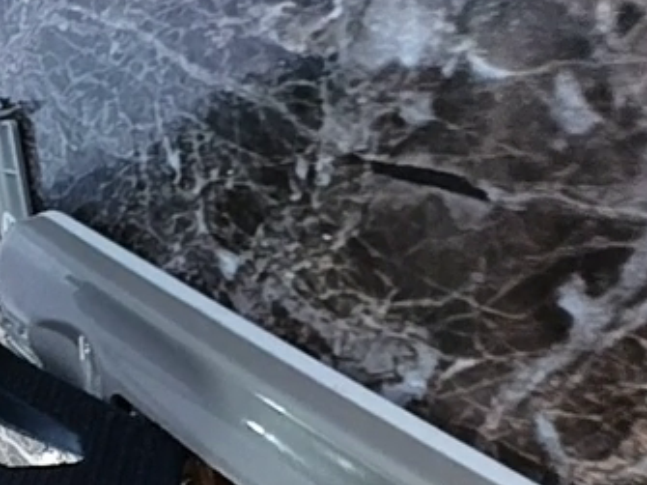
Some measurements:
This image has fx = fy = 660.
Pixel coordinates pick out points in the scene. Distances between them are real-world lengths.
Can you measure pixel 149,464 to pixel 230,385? roughly 1.8 centimetres
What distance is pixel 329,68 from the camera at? roughly 8.8 centimetres
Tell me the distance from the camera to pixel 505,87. roughly 7.4 centimetres
